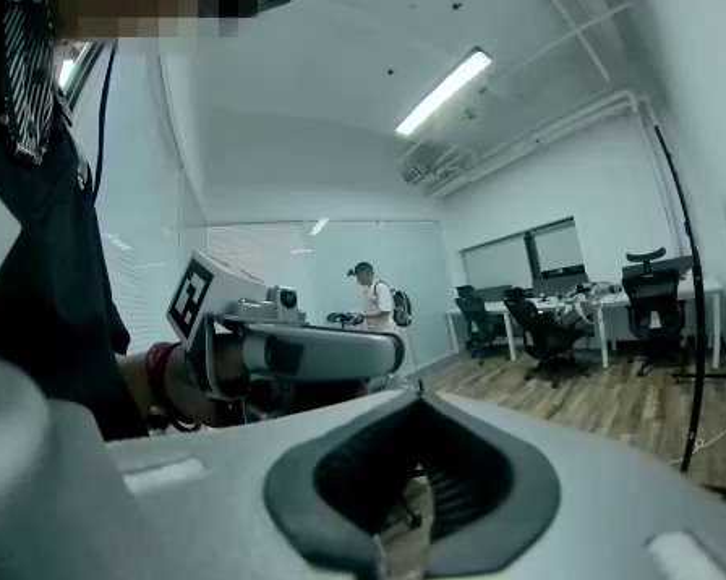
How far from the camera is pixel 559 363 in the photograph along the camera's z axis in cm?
218.7

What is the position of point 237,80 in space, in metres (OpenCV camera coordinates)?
(-1.637, -2.404, 2.300)

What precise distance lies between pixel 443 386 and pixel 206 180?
12.999 feet

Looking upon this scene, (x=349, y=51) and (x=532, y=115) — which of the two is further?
(x=532, y=115)

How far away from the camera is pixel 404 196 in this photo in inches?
157.13

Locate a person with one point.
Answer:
(373, 294)

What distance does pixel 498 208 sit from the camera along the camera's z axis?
3353 millimetres

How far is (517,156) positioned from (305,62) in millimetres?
2993

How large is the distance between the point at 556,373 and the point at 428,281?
243.0 cm

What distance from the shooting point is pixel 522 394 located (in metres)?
2.03

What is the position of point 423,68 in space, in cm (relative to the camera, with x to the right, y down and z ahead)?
(58.9, -266.2, 223.2)

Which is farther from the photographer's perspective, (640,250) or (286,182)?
(286,182)

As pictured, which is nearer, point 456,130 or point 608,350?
point 608,350

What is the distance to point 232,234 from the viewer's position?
2942mm

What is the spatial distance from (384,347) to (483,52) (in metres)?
2.33

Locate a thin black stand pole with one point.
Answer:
(699, 316)

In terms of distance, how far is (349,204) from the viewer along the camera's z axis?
3.58m

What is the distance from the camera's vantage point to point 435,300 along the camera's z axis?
401.8 centimetres

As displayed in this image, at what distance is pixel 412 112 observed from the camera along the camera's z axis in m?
2.02
